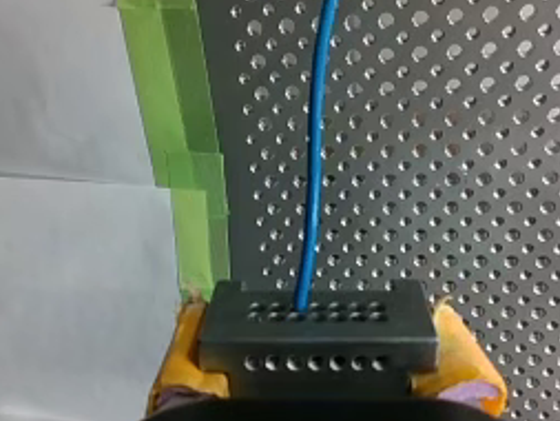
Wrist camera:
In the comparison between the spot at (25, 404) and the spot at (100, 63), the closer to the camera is the spot at (100, 63).
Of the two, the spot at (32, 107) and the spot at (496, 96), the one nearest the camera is the spot at (496, 96).
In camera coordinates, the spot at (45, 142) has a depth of 0.479m.
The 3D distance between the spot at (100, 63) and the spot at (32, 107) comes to 0.064m.
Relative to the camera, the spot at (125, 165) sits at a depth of 0.471m.
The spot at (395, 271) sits 0.464m from the camera.
